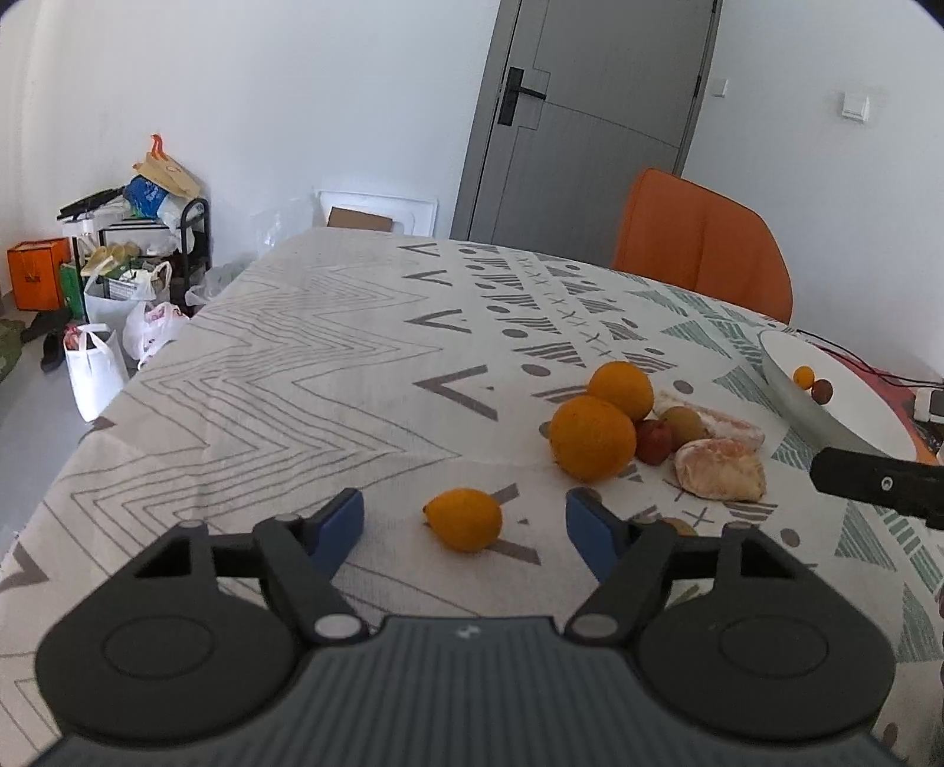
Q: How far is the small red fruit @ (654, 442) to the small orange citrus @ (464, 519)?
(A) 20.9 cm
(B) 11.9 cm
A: B
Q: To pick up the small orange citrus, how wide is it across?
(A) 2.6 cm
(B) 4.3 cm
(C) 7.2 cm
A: A
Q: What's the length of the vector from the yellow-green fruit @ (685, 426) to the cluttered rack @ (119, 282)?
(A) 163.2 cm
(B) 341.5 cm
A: A
